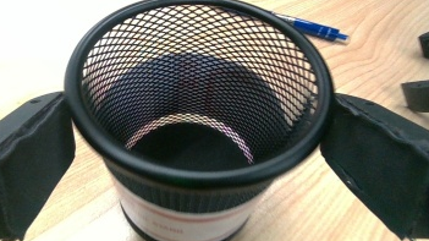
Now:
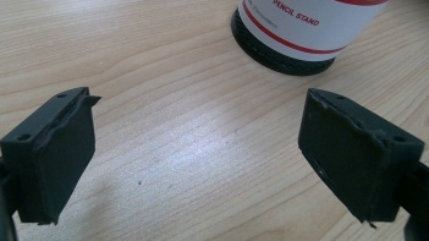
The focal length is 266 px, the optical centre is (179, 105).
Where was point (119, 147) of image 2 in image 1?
out of view
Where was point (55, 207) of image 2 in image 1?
on the gripper
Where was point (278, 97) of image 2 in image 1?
out of view
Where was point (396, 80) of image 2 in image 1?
[338, 218]
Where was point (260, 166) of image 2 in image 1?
out of view
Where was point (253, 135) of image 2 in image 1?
out of view
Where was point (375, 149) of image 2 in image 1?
on the gripper
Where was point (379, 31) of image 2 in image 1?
hidden
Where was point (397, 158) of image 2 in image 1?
on the gripper
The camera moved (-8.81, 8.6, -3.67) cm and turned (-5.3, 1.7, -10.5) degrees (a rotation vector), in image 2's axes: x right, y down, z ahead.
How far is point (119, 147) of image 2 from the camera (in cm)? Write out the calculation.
In image 1: out of view, so can't triangulate
Estimated depth ≈ 13.7 cm
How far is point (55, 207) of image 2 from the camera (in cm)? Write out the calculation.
In image 1: it moves with the camera, so can't triangulate
Estimated depth ≈ 7.1 cm
